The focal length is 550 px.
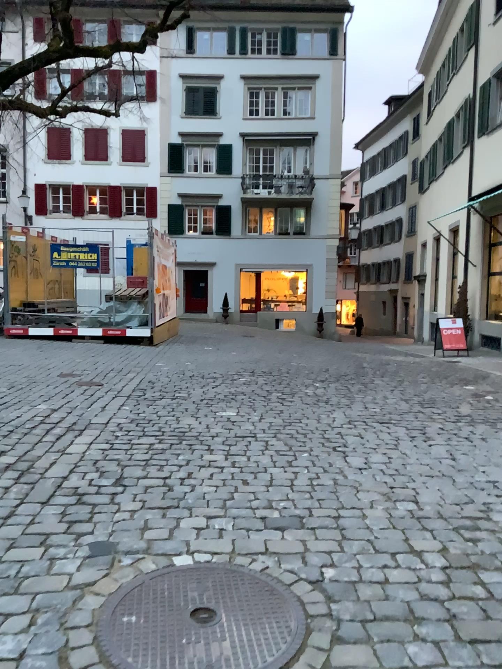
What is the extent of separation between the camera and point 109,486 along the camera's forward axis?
3.36m

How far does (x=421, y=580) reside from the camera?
2.35 metres

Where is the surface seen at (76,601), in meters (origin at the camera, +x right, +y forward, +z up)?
(-0.67, 2.13, -1.06)

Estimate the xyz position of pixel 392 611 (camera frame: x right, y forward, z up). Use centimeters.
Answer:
(54, 211, -108)

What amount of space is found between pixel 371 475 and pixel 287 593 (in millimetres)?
1631

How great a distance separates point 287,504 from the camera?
3.14m

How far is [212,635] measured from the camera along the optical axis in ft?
6.37

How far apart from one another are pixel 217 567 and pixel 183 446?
6.16 feet

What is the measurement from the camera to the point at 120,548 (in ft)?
8.38

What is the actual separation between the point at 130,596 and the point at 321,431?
287 cm

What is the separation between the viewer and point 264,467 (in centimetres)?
381

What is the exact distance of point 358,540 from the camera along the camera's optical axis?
2.70m

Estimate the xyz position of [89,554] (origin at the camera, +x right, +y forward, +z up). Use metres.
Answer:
(-0.73, 2.50, -1.02)

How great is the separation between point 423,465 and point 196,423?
1992 millimetres

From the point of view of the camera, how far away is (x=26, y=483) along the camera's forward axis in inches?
133

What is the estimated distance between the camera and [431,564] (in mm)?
2488
